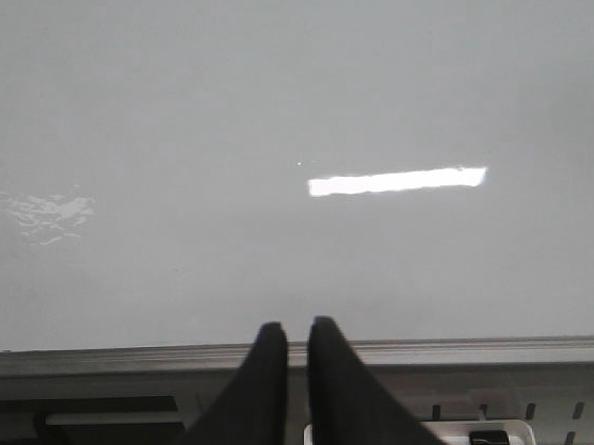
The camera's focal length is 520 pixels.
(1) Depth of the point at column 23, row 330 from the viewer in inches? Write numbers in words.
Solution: sixteen inches
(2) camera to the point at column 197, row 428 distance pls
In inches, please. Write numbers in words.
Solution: three inches
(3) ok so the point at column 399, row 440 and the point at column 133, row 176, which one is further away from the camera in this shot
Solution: the point at column 133, row 176
